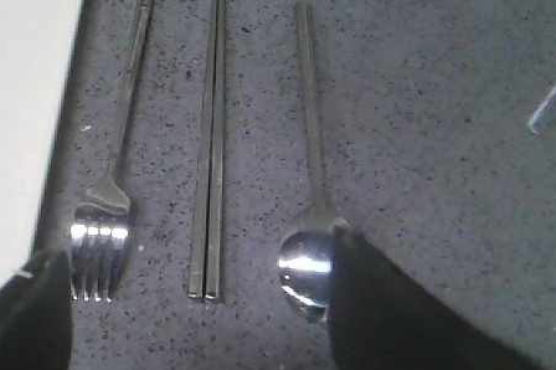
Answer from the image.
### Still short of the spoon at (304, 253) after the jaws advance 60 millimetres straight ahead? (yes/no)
Yes.

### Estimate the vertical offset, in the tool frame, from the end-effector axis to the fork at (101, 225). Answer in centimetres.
Down: 6.9 centimetres.

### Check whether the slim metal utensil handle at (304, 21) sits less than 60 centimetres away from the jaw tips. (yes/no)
Yes.

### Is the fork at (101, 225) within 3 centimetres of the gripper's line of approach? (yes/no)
No.

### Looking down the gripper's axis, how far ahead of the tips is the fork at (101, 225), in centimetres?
14.5 centimetres.

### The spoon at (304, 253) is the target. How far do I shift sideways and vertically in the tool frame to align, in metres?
Right: 0.046 metres; down: 0.079 metres.

